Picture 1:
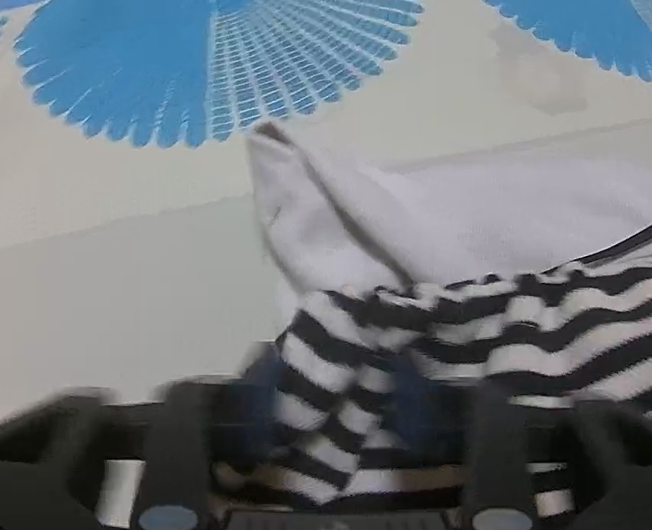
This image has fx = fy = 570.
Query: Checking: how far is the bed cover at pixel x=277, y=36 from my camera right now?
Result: Roughly 28.6 cm
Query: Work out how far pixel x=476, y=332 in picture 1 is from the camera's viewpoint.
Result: Roughly 18.3 cm
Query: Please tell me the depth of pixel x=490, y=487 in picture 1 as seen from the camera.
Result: Roughly 7.0 cm
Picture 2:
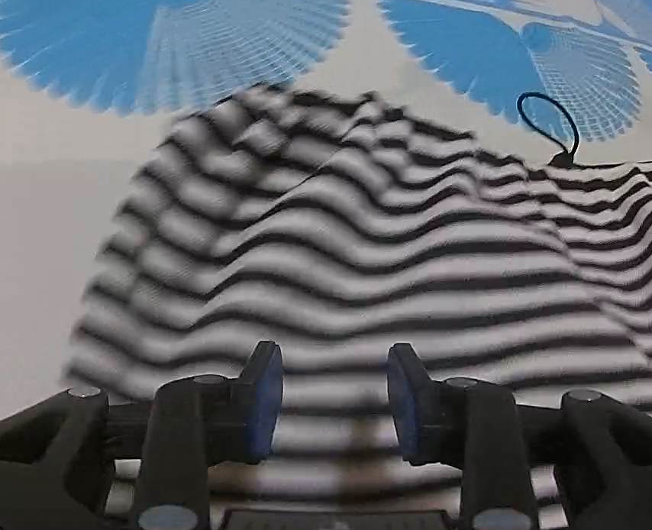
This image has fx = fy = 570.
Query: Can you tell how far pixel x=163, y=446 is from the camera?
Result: Roughly 8.2 cm
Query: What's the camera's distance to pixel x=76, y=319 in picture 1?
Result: Roughly 21.0 cm
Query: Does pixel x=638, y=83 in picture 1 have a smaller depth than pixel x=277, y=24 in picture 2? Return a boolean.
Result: True
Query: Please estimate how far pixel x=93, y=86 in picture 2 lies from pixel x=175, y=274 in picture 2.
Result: Roughly 14.2 cm
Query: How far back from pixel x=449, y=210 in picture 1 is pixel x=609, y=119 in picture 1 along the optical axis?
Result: Roughly 5.0 cm
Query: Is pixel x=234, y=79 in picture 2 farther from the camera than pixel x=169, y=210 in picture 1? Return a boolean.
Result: True
